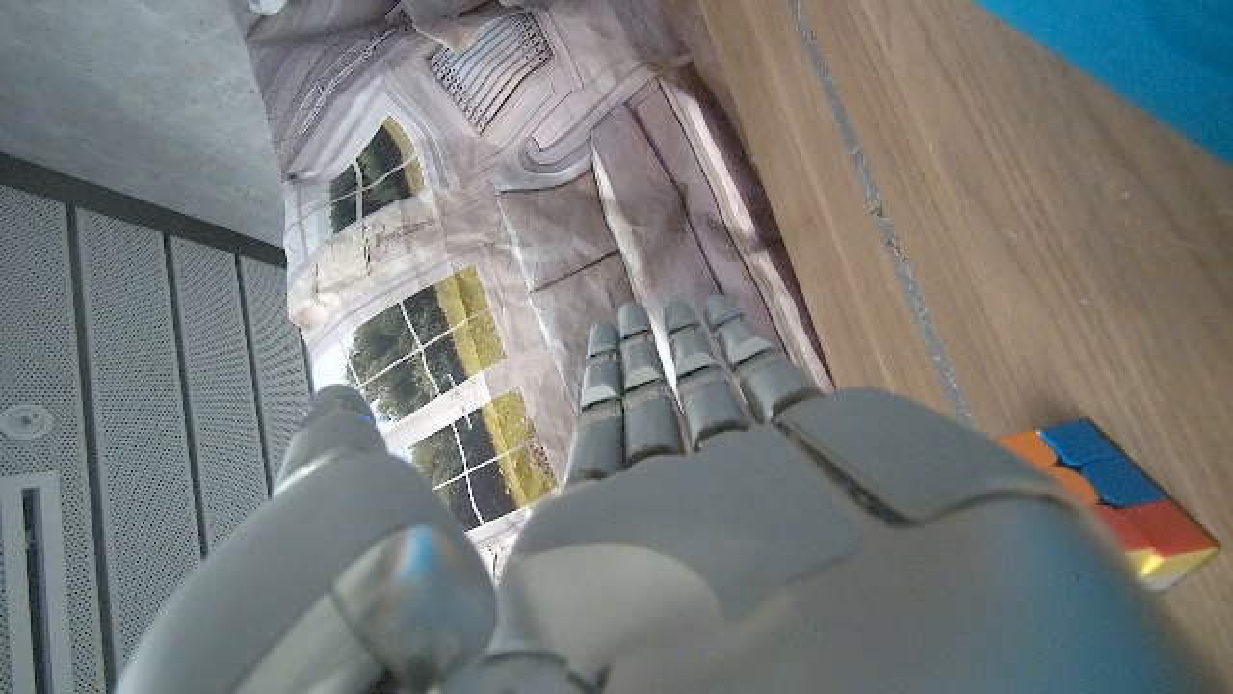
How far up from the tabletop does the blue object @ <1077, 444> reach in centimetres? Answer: 1.8 cm
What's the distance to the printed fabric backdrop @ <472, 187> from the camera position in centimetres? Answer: 72.5 cm
